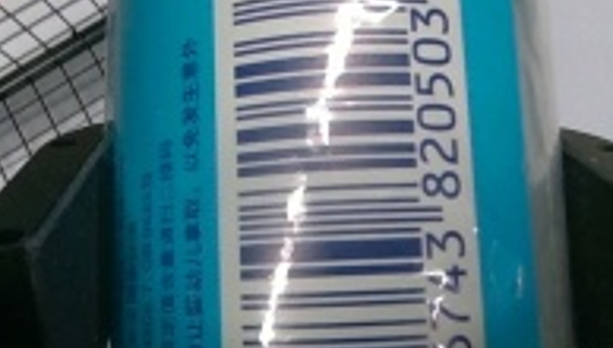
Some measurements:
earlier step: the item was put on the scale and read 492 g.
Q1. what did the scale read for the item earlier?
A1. it read 492 g

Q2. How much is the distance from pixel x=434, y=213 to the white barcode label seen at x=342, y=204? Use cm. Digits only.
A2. 0.9

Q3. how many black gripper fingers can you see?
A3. there are two black gripper fingers.

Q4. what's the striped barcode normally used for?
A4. it's scanned to identify a product, like at a checkout.

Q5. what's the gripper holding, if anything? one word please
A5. package

